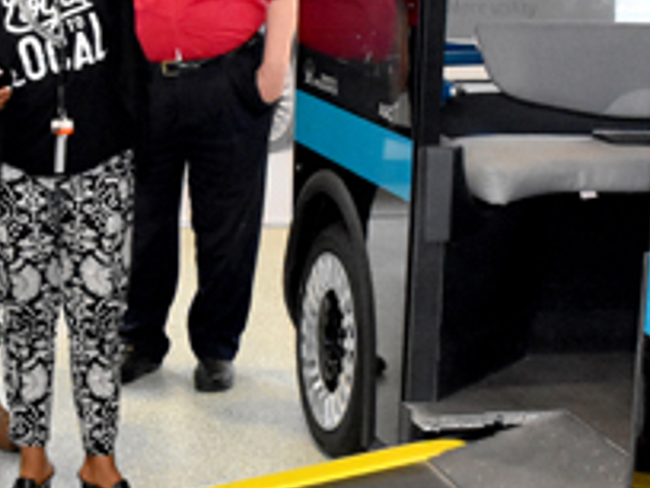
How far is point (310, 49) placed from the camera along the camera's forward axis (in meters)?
4.36

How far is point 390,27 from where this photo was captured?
3.80 metres

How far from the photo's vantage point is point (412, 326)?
3827mm

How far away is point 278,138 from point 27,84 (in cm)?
379

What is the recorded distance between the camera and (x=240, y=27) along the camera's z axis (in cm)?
462

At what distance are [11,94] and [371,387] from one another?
1.10 metres

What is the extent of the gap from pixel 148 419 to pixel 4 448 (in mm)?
464

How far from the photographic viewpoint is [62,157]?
361 cm

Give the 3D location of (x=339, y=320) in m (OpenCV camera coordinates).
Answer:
(0.03, 0.19, 4.29)

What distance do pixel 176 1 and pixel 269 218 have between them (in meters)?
2.99

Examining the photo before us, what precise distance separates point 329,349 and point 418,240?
2.28 ft

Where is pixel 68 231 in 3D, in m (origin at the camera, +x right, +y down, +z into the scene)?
(-0.56, -0.03, 3.72)

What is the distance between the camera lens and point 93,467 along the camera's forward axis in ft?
13.0

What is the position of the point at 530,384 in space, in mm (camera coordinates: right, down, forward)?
(477, 326, 4097)

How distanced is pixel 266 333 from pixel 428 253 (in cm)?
196

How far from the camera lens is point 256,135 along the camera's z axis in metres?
4.74

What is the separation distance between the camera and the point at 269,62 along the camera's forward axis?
15.3ft

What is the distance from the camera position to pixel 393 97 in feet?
12.5
